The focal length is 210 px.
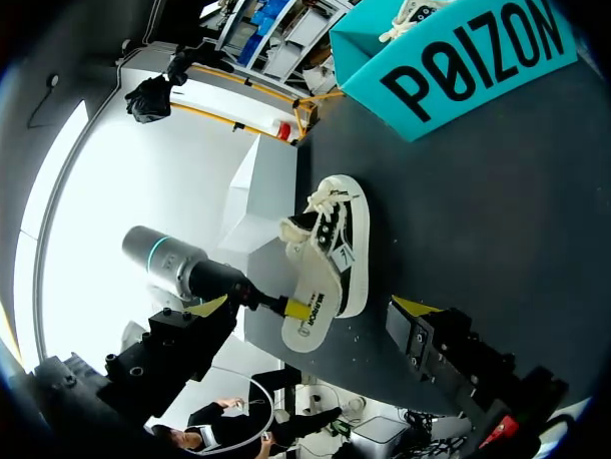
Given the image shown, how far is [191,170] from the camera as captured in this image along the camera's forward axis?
5.622ft

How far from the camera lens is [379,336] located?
0.274 m

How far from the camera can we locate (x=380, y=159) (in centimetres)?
35.5

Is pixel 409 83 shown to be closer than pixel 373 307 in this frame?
Yes

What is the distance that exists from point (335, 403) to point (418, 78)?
5.682ft

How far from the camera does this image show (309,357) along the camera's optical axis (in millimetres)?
402

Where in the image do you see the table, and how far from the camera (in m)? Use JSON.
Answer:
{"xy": [471, 209], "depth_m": 0.198}

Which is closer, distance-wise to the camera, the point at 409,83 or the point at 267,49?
the point at 409,83

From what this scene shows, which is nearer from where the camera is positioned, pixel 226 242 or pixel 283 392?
pixel 226 242

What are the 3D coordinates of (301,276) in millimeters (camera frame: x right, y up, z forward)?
(-6, -70, 314)

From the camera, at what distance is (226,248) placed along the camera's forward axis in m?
0.783

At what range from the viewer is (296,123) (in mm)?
2312

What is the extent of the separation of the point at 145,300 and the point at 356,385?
67.26 inches

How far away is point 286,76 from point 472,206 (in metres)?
2.389

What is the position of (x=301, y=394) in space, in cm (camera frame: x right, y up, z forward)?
(-4.3, -145.2, 145.0)

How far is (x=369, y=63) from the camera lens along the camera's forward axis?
176mm

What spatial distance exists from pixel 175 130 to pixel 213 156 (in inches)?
20.63

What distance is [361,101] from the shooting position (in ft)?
0.770
